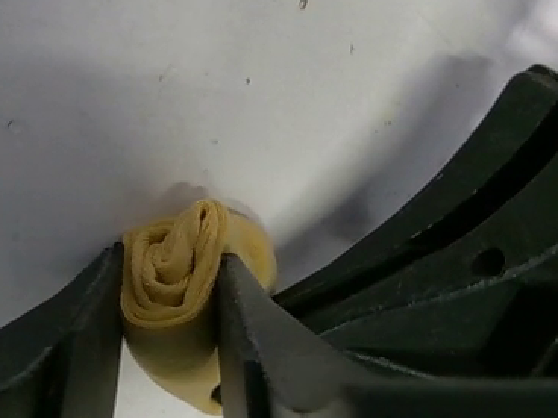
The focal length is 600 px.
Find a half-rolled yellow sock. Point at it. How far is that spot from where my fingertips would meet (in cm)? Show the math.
Where the fingertips would meet: pixel (171, 263), depth ≈ 14.9 cm
Half-rolled yellow sock: pixel (172, 264), depth ≈ 13.9 cm
Ahead = object depth − fingertip depth = 13.9 − 14.9 = -1.0 cm
Right of the fingertips ≈ 0.1 cm
Down from the fingertips ≈ -0.1 cm
Distance = √(ahead² + right² + down²) = √((-1.0)² + 0.1² + (-0.1)²) = 1.0 cm
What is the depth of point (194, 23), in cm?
13.1
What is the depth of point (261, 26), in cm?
14.2
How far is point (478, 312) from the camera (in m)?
0.159
